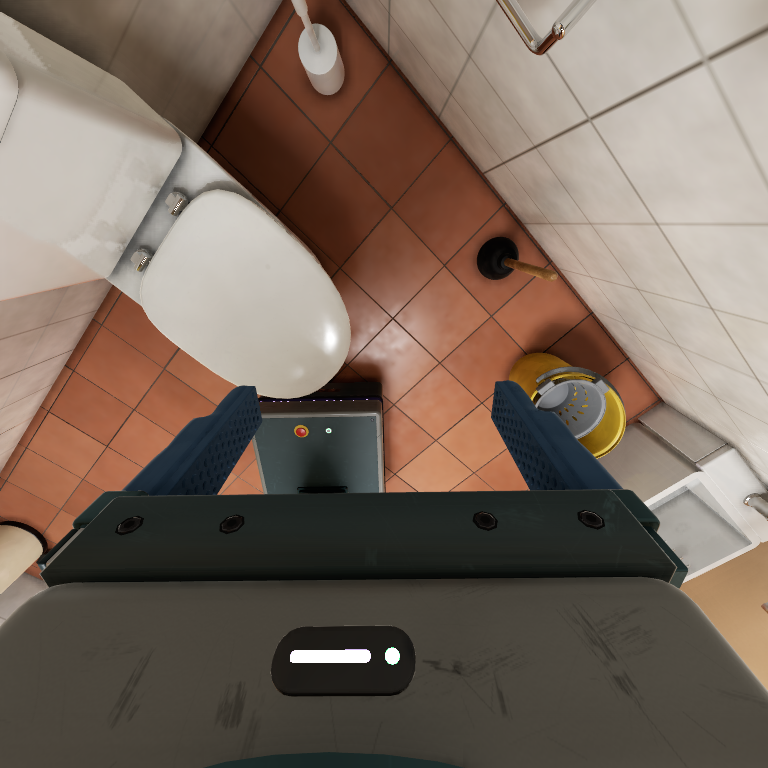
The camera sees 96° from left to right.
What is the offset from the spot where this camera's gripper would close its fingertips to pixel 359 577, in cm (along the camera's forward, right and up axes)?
(-10.4, 0.0, -2.5)

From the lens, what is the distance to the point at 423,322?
1239mm

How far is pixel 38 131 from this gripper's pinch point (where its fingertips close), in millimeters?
564

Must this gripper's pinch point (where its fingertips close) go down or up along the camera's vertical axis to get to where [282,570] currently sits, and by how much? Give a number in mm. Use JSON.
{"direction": "down", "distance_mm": 24}

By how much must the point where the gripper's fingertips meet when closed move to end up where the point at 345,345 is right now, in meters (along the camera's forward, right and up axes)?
(0.638, -0.086, 0.098)

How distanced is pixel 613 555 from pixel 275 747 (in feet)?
0.190

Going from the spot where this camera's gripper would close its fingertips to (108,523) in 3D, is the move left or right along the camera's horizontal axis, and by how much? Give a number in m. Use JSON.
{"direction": "left", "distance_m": 0.052}

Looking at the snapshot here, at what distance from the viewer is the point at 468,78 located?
2.244 ft

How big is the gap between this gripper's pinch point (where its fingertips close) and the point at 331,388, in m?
1.112

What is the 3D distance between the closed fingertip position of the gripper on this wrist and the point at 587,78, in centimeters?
56.0

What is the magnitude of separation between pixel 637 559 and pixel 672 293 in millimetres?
847

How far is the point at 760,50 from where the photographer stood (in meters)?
0.280

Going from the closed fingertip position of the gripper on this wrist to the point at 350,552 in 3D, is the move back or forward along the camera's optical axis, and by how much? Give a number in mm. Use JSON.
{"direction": "back", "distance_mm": 102}

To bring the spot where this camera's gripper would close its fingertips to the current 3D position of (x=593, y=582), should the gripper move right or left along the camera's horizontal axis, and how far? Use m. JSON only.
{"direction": "right", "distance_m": 0.038}

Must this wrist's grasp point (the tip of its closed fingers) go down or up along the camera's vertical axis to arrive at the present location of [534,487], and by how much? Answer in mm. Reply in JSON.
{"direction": "down", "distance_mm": 27}

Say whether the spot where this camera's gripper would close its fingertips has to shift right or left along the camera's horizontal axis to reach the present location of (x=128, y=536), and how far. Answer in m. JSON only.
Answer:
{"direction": "left", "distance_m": 0.045}

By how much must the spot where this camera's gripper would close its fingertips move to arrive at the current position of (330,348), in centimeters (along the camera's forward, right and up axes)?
(63.6, -12.1, 9.1)

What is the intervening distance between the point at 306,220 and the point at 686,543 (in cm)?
192.2

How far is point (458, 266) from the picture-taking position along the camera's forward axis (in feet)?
3.796

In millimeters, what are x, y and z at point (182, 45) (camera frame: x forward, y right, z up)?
(731, -430, 722)
